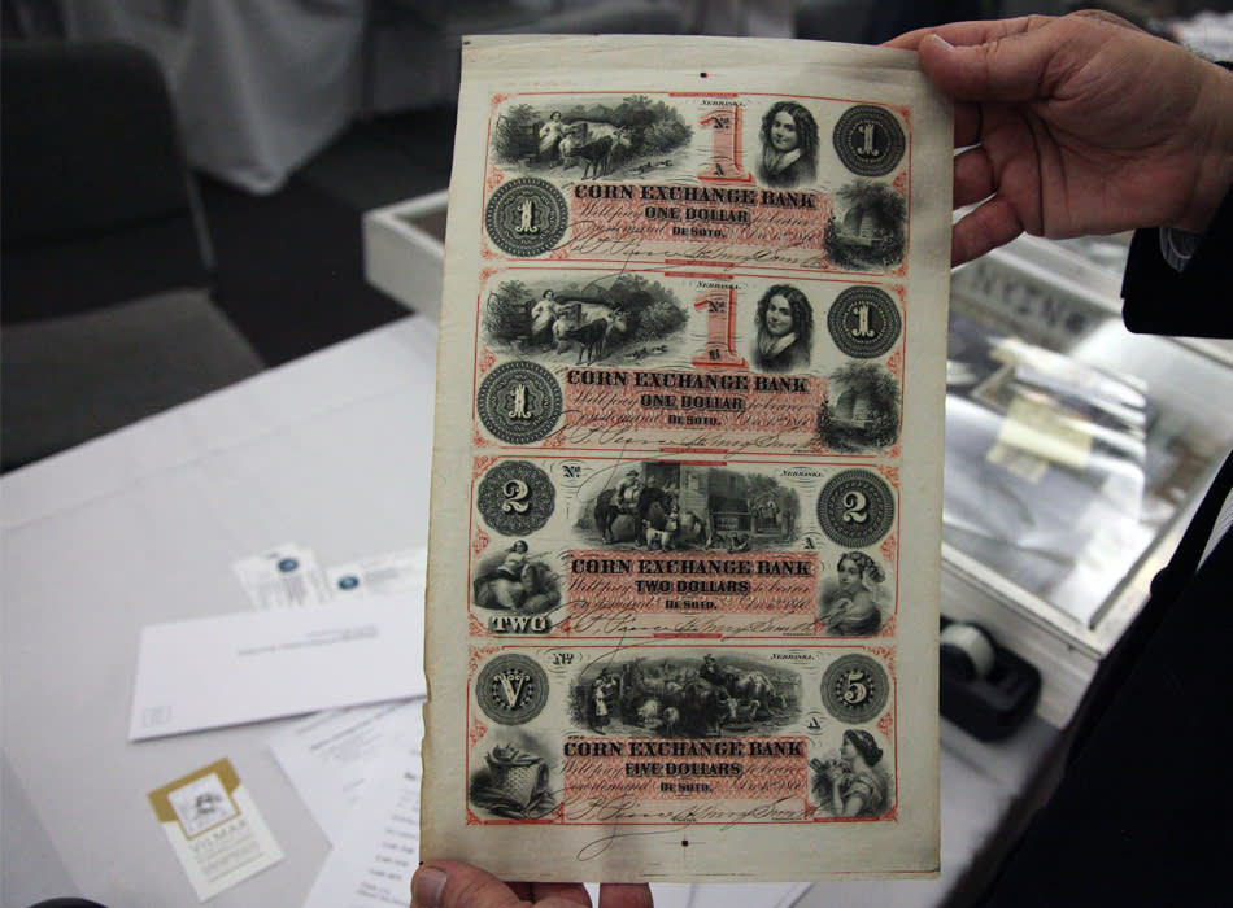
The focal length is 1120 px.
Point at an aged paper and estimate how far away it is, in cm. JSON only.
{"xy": [688, 465], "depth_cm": 53.9}
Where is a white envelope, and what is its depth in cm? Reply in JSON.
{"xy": [277, 663], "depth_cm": 71.5}
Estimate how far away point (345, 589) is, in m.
0.76
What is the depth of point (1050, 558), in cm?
73.8
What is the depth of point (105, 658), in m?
0.71
